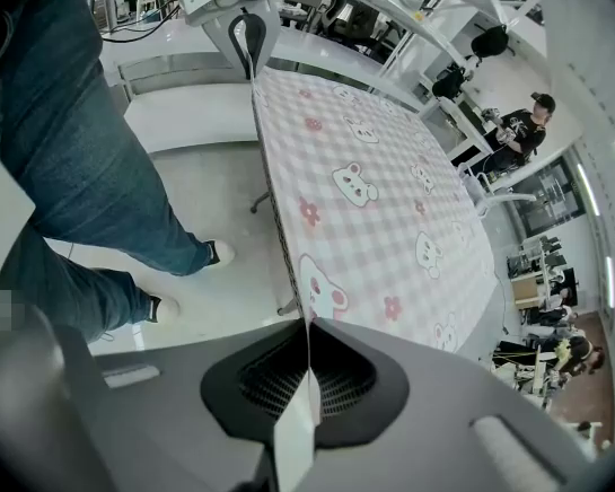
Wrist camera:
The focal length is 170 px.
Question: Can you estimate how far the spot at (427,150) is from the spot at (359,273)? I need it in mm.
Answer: Around 473 mm

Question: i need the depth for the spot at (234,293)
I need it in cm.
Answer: Around 72.6 cm

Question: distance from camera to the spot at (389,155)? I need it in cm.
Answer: Around 31.4 cm

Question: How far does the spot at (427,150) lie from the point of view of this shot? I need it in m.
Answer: Around 0.397 m

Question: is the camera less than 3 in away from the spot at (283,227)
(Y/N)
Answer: N

